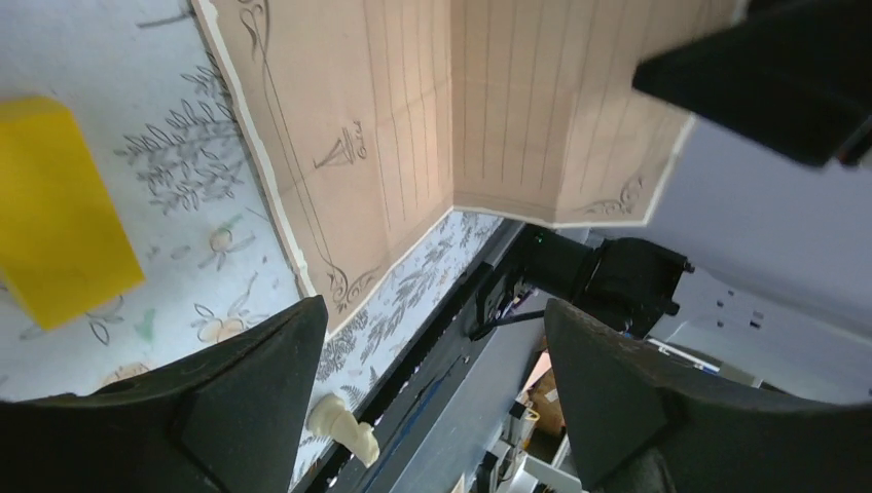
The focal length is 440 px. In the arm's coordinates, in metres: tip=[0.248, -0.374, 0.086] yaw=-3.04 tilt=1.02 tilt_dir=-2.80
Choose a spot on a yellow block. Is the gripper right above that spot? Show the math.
Yellow block: at (57, 216)
Spot straight below the gripper: (283, 237)
Offset right in the picture ≈ -0.064 m
Offset up in the picture ≈ 0.051 m
Picture right, in the arm's axes = (cos(yaw), sin(yaw)) = (cos(-3.04), sin(-3.04)) = (-0.995, -0.101)
Picture up, in the arm's axes = (-sin(yaw), cos(yaw)) = (0.101, -0.995)
Move = offset right × picture right + offset up × picture up = -0.064 × (-0.995, -0.101) + 0.051 × (0.101, -0.995) = (0.069, -0.044) m
Target = tip + move = (0.248, -0.374) + (0.069, -0.044) = (0.317, -0.418) m
Distance to move = √(0.069² + (-0.044)²) = 0.082 m
Lined up (within 0.02 m)? 0.082 ≥ 0.02, so no
